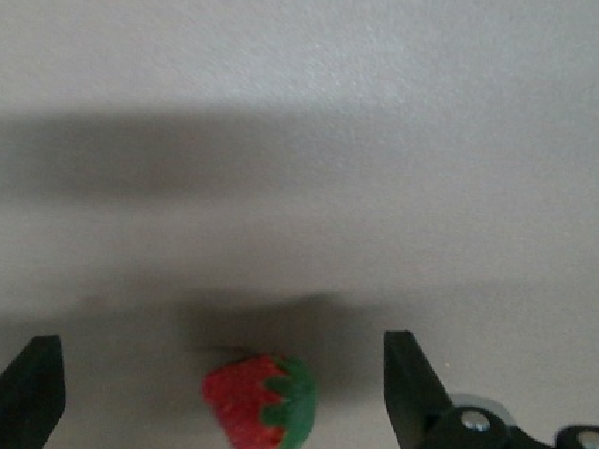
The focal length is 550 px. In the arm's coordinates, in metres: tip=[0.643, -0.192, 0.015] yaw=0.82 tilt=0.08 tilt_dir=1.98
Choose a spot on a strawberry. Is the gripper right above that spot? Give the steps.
Strawberry: at (262, 397)
Spot straight below the gripper: (226, 319)
Gap right in the picture ≈ 0.011 m
Gap up in the picture ≈ -0.017 m
Picture right, in the arm's axes = (cos(yaw), sin(yaw)) = (cos(0.82), sin(0.82)) = (0.682, 0.731)
Picture up, in the arm's axes = (-sin(yaw), cos(yaw)) = (-0.731, 0.682)
Move = gap right × picture right + gap up × picture up = 0.011 × (0.682, 0.731) + (-0.017) × (-0.731, 0.682) = (0.020, -0.004) m
Target = tip + move = (0.643, -0.192) + (0.020, -0.004) = (0.663, -0.196) m
Length of the move = √(0.020² + (-0.004)²) = 0.02040 m
Lined up (within 0.02 m)? 0.02040 ≥ 0.02, so no
